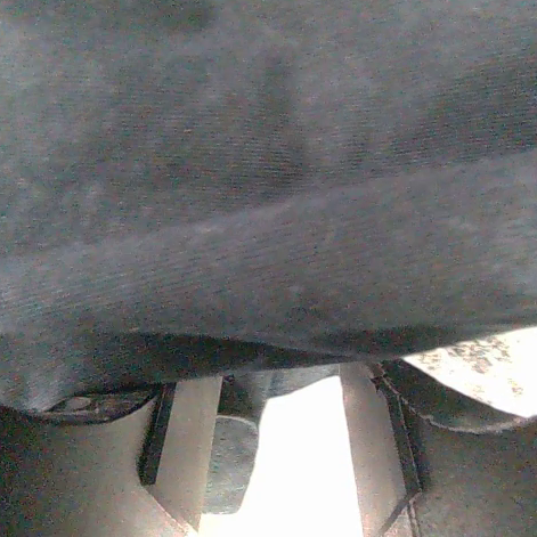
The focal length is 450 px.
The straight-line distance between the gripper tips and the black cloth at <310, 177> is 7.1 cm.
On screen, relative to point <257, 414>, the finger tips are higher.
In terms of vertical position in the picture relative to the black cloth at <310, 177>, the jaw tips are further down.
